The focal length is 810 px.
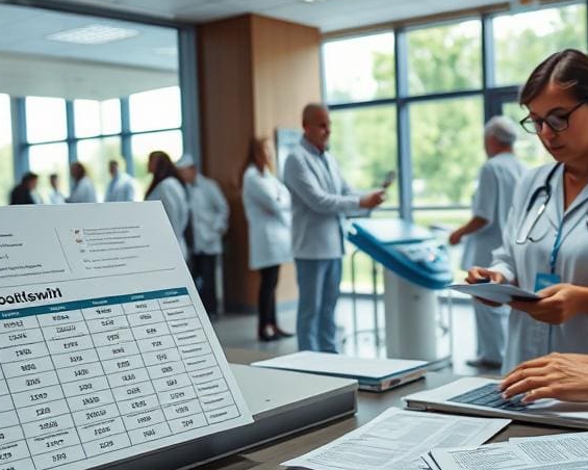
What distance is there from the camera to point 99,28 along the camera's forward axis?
687 cm

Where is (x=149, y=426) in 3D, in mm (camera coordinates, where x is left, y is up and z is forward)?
(172, -229, 968)

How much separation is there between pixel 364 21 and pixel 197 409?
22.9 ft

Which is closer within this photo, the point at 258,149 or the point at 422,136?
the point at 258,149

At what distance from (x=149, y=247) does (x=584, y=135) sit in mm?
1184

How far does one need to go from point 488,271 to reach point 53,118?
534 cm

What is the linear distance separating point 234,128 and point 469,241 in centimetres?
327

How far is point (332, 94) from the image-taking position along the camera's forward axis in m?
8.20

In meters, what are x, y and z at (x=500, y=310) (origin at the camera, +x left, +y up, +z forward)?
(-1.22, -0.45, 4.70)

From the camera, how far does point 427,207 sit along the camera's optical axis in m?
7.68

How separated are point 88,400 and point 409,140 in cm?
703

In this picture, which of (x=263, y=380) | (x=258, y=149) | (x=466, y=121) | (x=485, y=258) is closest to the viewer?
(x=263, y=380)

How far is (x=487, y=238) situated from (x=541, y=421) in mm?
3528

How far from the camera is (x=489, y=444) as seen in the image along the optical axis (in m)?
1.03

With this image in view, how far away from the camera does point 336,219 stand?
15.6 feet

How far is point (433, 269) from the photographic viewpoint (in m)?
3.94

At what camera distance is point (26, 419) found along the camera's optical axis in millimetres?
880

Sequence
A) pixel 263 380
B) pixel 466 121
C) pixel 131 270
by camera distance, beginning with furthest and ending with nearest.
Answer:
pixel 466 121 > pixel 263 380 > pixel 131 270

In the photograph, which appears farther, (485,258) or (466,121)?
(466,121)

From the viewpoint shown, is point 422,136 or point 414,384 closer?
point 414,384

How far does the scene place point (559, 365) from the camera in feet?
3.72

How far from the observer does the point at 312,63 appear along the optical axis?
25.8 ft

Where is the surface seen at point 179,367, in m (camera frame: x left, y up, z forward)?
(0.15, -0.17, 1.04)
